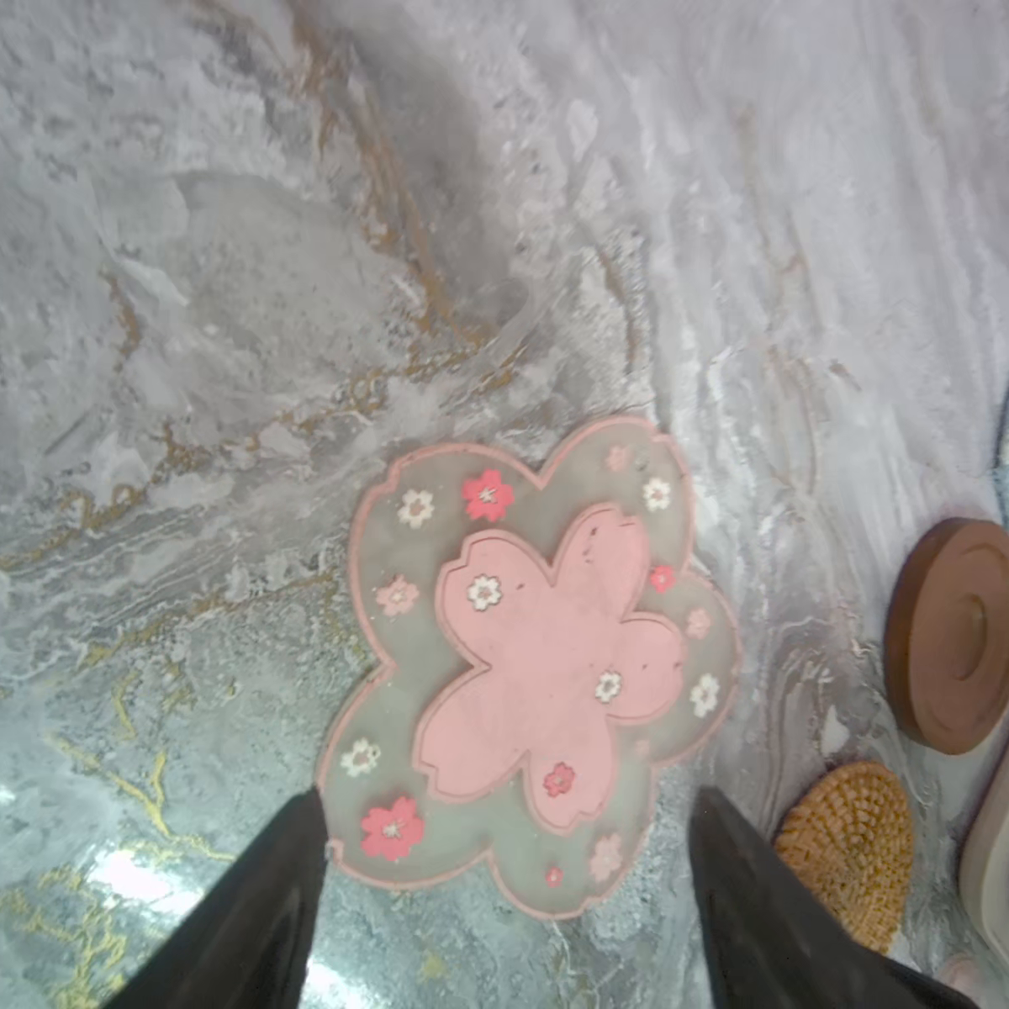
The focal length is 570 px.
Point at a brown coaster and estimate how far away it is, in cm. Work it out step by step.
Pixel: (960, 604)
Opposite edges: (928, 745), (984, 521)
Span in the image = √((984 - 928)² + (745 - 521)²) = 231 px
Actual span ≈ 10.4 cm
Distance from the camera = focal length × actual span / span in the image = 570 × 10.4 / 231 = 25.7 cm
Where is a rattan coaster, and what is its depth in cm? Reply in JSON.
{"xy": [842, 842], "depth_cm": 25.2}
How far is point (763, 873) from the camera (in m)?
0.073
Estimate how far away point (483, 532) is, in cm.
16.8
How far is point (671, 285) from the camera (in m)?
0.194
